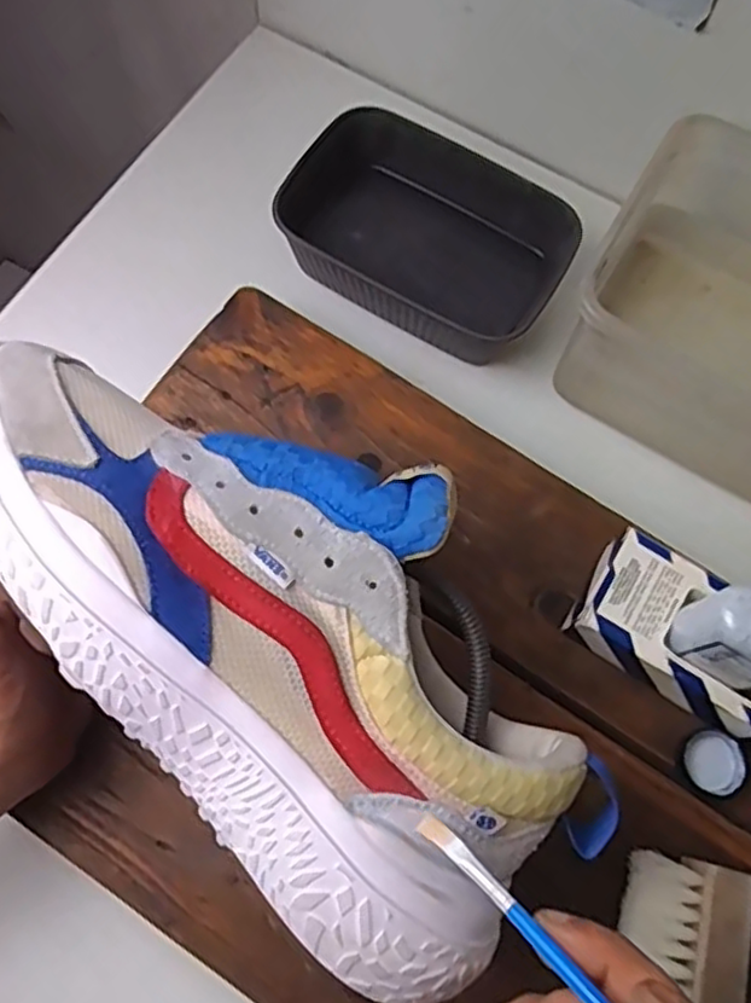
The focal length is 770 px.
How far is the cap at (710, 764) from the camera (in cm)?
36.1
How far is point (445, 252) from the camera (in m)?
0.45
